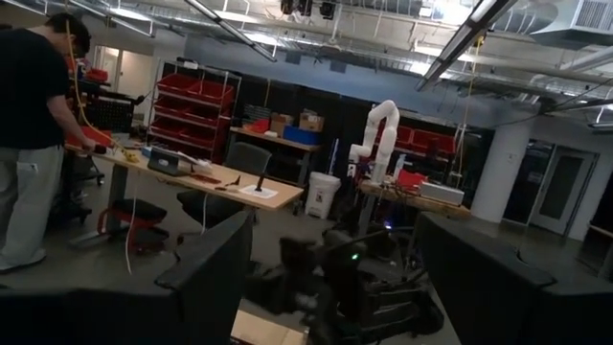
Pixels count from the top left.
(1) How far does the camera sit from the spot at (x=495, y=173)? I need it in feet.
Solution: 16.6
(2) What's the length of the vector from the spot at (x=317, y=165) to the spot at (x=495, y=173)? I need it in feet.
Solution: 9.6
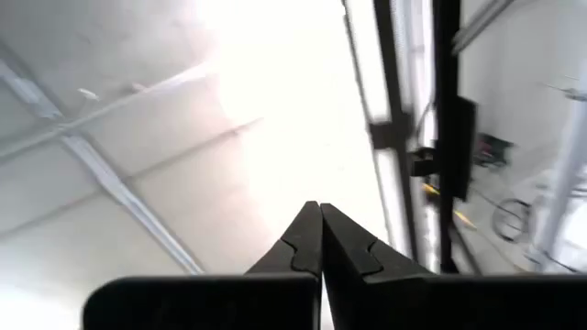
(3) How far does the camera sit from the spot at (x=240, y=263)? I need it in feet.
Solution: 7.9
(4) What's the length of the vector from the spot at (x=328, y=103) to the spot at (x=220, y=215)? I need it in feet.
Solution: 3.7
